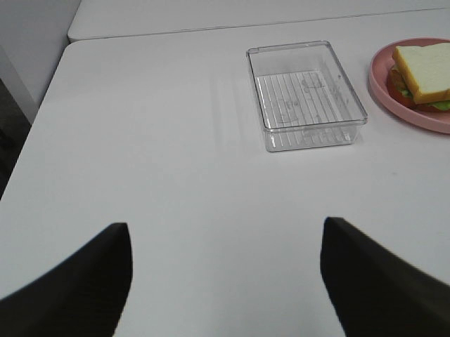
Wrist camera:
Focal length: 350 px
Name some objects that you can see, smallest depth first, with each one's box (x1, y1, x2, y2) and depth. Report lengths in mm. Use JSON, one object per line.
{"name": "sandwich", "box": [387, 43, 450, 112], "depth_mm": 477}
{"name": "clear plastic basket", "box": [247, 41, 367, 152], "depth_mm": 544}
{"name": "pink plate", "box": [369, 38, 450, 133], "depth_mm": 574}

